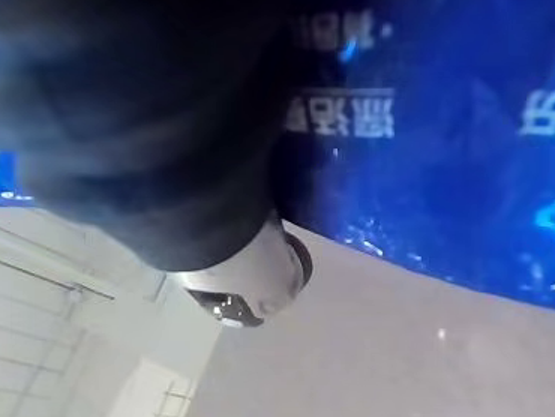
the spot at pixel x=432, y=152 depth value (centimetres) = 9
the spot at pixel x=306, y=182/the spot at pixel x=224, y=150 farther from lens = spot at pixel x=306, y=182
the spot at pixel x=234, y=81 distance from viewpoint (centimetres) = 6
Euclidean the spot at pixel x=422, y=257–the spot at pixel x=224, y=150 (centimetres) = 5
